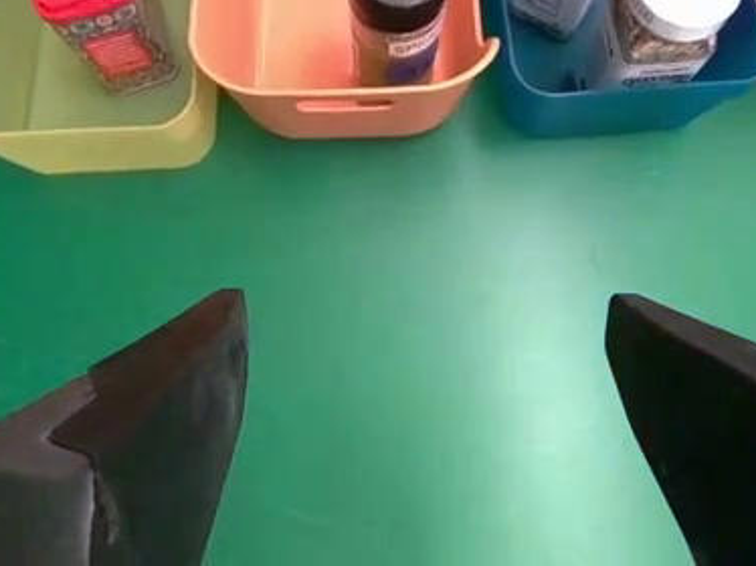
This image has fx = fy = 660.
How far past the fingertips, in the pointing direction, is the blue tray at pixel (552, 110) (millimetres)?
228 mm
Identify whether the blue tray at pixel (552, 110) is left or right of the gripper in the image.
right
